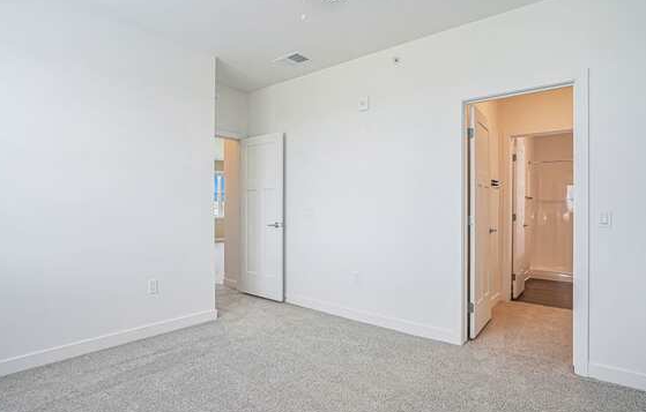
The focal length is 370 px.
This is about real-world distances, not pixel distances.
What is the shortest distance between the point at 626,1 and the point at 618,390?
2.56 m

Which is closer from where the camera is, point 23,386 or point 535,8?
point 23,386

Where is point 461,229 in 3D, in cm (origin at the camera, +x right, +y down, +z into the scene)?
(119, 20, 321)

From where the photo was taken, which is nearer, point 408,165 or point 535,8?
point 535,8

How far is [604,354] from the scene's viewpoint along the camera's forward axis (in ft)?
8.40

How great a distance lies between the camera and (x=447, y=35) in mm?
3307

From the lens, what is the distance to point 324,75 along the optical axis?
4.22 metres

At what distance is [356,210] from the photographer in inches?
154

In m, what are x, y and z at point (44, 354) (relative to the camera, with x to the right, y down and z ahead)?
(-2.10, 1.12, 2.65)

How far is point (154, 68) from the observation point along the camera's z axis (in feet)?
11.0

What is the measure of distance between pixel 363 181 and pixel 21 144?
115 inches

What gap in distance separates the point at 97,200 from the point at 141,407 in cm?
171

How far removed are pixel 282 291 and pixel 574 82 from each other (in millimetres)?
3514

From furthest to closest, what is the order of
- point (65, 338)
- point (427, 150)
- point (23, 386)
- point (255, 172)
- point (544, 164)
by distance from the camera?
point (544, 164)
point (255, 172)
point (427, 150)
point (65, 338)
point (23, 386)

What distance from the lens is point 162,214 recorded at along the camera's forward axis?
3.41 meters

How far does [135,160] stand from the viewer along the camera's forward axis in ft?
10.6

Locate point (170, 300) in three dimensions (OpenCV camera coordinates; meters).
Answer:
(-1.48, 0.92, 3.46)

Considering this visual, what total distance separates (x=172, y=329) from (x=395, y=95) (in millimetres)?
3136

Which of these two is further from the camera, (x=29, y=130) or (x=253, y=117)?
(x=253, y=117)

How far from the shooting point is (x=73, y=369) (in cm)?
258

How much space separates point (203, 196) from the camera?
3.75 meters

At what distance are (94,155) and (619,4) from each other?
400 centimetres

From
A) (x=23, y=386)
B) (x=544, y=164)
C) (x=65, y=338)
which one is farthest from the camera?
(x=544, y=164)
